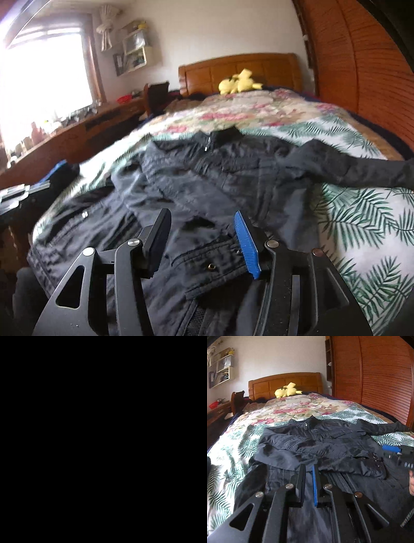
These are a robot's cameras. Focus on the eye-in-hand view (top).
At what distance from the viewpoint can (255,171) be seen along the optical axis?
32.9 cm

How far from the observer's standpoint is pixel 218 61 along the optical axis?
1.544 metres

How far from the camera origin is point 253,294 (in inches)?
4.74

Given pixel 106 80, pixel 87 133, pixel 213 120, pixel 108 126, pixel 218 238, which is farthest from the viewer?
pixel 106 80

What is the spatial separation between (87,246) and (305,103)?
41.42 inches

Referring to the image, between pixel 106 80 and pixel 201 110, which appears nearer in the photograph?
pixel 201 110

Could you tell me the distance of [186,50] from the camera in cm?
160.1

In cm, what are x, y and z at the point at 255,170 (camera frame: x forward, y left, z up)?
(33.4, -11.5, 0.3)

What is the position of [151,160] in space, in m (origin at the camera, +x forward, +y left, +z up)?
(0.454, 0.150, 0.033)

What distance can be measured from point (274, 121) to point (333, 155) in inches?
16.66

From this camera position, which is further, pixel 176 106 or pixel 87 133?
pixel 176 106

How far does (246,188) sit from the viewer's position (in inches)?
11.17

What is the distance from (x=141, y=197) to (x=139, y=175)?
12.8 centimetres

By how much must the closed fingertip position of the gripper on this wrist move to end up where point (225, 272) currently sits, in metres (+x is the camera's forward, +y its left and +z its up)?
(0.014, -0.024, -0.070)

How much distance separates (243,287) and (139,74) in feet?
8.417

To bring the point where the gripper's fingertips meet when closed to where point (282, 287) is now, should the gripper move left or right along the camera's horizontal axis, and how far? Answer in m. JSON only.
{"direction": "right", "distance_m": 0.030}

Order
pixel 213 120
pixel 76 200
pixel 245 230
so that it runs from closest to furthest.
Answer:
pixel 245 230 → pixel 76 200 → pixel 213 120

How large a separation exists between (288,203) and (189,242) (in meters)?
0.161

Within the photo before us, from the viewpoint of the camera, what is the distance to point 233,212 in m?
0.233

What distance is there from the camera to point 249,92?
1368mm

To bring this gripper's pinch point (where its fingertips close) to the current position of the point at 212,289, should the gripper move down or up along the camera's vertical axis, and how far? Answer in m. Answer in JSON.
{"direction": "down", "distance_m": 0.081}

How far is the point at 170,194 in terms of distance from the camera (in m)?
0.314

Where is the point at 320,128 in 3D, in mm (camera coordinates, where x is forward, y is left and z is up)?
(438, -420, 155)

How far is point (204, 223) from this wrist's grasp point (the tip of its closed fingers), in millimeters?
93

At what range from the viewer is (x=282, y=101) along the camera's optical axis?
1.034 meters

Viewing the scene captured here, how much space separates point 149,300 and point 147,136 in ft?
2.376

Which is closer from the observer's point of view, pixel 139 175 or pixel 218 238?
pixel 218 238
